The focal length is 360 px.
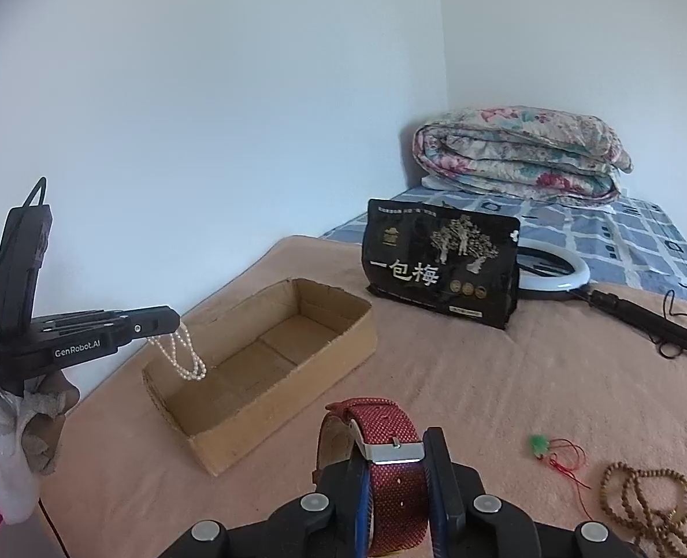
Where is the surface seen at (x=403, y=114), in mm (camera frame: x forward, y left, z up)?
(1196, -195, 612)

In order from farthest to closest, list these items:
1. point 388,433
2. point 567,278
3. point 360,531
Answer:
point 567,278
point 388,433
point 360,531

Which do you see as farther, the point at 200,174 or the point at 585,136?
the point at 585,136

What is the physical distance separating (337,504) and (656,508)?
32.1 cm

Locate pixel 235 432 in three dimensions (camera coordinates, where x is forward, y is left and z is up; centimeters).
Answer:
(29.7, 10.4, -13.7)

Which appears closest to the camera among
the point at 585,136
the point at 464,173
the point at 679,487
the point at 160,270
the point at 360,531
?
the point at 360,531

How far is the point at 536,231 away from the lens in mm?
803

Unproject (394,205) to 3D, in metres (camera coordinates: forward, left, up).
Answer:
(0.520, -0.073, 0.110)

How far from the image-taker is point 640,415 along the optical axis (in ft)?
0.868

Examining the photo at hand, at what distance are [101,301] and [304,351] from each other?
357 millimetres

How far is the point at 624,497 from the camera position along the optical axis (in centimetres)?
18.5

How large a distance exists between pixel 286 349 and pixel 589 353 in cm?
40.3

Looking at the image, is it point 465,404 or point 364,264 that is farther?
point 364,264

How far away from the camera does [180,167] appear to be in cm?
57.8

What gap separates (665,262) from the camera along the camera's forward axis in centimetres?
61.1

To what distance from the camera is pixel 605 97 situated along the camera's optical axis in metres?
1.086

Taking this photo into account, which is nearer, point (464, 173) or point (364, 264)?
point (364, 264)

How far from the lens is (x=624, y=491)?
0.191 m

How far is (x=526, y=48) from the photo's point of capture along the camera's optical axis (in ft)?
3.905

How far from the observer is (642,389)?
296 millimetres

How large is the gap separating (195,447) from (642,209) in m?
1.539

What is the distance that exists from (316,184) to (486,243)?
1.829 ft

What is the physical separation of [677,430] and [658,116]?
1.510m
